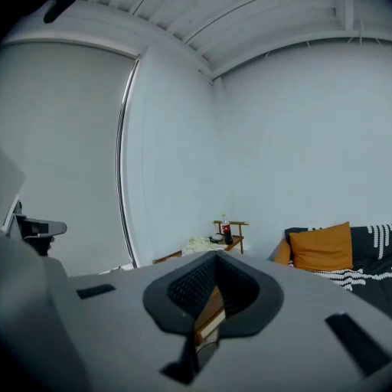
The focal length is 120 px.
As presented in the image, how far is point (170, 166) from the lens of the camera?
2.813ft

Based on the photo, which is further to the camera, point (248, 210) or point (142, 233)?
point (248, 210)

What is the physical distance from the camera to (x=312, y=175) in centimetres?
71.0

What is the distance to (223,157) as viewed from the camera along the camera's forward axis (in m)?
1.329

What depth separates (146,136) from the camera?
0.729m

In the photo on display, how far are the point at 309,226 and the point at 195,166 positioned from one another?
1.217 meters

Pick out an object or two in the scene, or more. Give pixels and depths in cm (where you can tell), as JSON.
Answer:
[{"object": "wooden table", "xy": [234, 242], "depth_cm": 83.3}, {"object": "orange cushion", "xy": [321, 247]}]

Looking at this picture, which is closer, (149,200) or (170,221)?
(149,200)

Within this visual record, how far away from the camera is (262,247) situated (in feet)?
3.517

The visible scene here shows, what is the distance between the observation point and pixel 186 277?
0.069m

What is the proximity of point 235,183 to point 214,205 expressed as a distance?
1.174ft

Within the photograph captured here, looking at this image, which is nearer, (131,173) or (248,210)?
(131,173)

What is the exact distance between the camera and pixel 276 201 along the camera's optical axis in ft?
3.171

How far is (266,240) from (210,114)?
1594 millimetres

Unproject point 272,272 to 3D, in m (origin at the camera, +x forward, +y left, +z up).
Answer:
(0.056, -0.047, -0.050)

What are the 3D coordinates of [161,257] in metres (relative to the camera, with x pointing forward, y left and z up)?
(0.735, 0.246, -0.413)

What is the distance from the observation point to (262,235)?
1073mm

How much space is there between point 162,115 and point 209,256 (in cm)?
102.9
